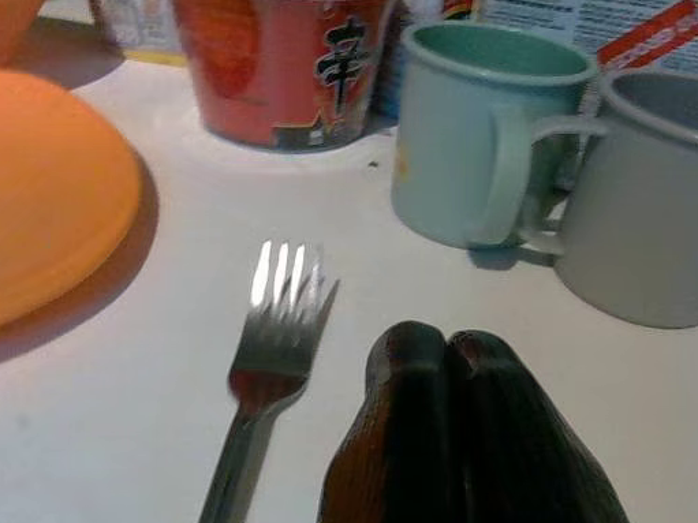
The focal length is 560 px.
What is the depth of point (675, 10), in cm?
24.7
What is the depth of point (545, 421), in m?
0.07
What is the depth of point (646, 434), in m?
0.18
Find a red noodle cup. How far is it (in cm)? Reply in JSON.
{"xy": [287, 58], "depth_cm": 28.2}
